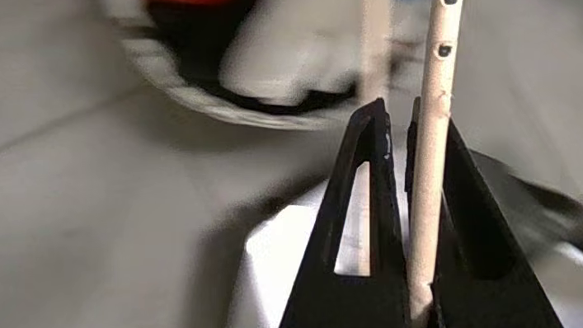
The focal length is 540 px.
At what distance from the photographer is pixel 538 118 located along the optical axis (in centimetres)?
96.3

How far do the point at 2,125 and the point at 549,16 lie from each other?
965mm

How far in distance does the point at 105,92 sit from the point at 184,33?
32.0cm

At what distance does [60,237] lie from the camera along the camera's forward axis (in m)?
0.798

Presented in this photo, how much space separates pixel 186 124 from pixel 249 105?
0.998 feet

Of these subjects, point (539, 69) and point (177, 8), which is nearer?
point (177, 8)

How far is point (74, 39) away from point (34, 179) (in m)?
0.214

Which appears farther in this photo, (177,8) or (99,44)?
(99,44)

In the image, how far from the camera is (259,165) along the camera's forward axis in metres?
0.868

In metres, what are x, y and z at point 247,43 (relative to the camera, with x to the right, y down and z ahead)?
(-0.044, -0.127, 0.566)

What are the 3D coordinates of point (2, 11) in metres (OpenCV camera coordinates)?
(-0.418, -0.224, 0.822)

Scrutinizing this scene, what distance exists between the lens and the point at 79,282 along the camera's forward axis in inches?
31.26

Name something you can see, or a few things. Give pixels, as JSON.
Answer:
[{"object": "pale rod", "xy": [449, 1]}]

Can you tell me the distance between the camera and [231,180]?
0.855 m

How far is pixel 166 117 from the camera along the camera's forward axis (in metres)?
0.851

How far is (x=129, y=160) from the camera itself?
832mm

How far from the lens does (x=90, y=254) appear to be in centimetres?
80.2
